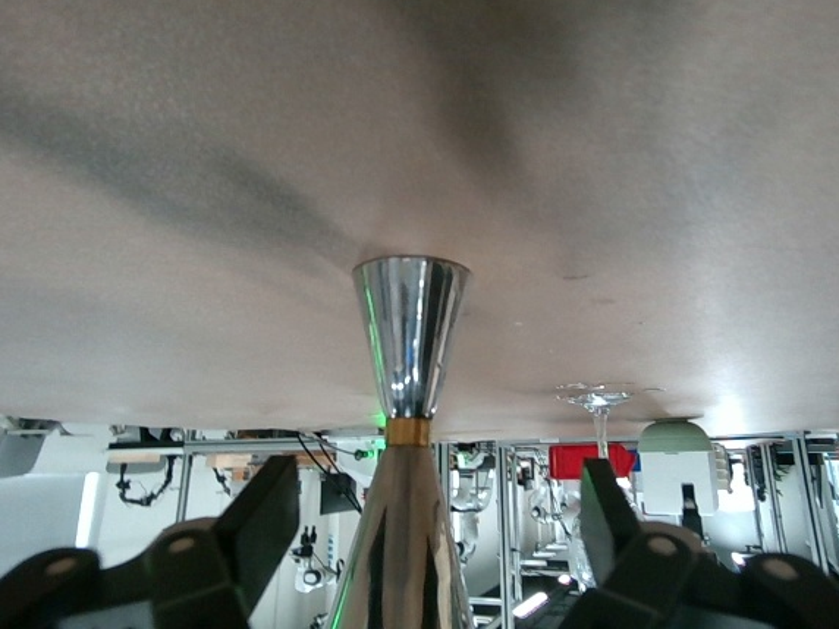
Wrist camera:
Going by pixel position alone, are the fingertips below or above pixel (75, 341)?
Below.

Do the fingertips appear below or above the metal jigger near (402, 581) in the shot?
Above.

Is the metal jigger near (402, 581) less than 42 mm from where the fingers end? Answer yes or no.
Yes.

